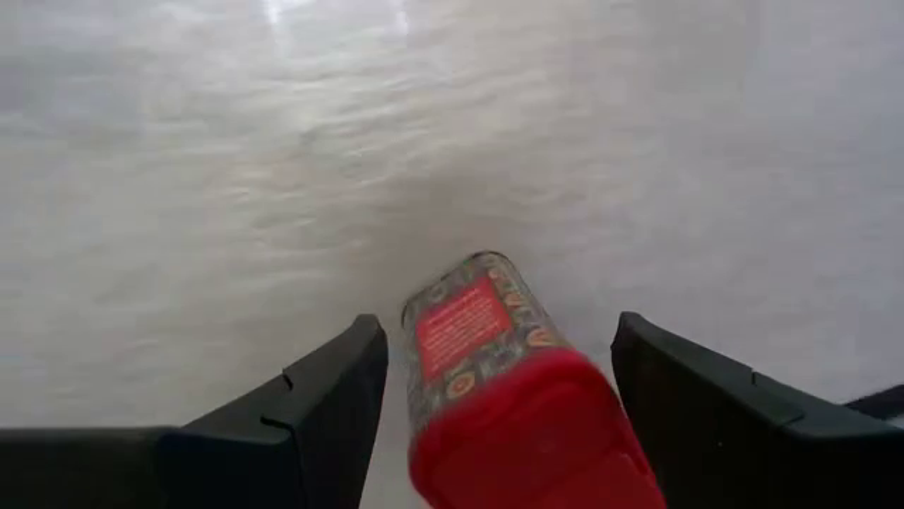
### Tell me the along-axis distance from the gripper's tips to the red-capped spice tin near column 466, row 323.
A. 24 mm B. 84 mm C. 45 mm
A

